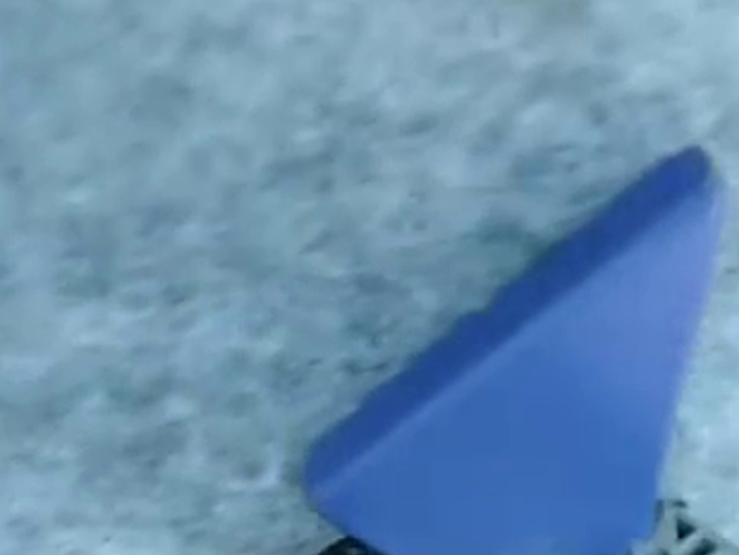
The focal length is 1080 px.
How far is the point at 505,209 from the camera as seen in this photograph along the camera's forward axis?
86 millimetres

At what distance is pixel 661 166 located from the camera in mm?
84

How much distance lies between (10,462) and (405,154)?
46 mm

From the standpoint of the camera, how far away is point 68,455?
0.323 ft

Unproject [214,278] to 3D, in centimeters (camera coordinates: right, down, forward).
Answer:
(-1.2, 0.0, 8.9)

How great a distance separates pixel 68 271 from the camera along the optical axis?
0.088 meters

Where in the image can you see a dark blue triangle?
(534, 398)

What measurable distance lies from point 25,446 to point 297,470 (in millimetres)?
24

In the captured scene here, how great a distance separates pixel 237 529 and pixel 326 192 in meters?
0.038

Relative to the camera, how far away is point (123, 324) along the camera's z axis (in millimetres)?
91

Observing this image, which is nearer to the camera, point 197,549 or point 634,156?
point 634,156

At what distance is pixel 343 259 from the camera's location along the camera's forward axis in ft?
0.289

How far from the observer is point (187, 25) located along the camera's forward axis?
0.078 m

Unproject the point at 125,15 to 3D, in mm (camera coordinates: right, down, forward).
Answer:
(-16, -17, 77)

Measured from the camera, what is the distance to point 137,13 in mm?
77

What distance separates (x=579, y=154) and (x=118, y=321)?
40mm
